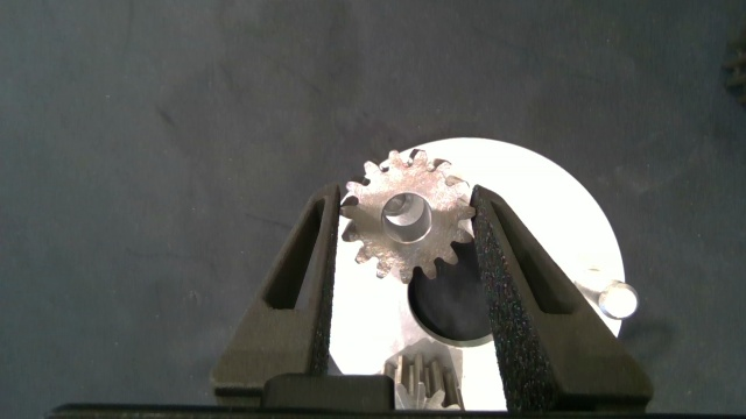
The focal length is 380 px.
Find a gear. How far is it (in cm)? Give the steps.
Location: (415, 192)
Edge pixels: (346, 216), (471, 216)
Size in pixels = 471 - 346 = 125 px
Real size ≈ 3.7 cm
Depth = focal length * real size / size in pixels = 380 * 3.7 / 125 = 11.2 cm
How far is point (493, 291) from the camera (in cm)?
9.9
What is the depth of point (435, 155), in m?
0.162
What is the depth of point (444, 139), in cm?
17.3
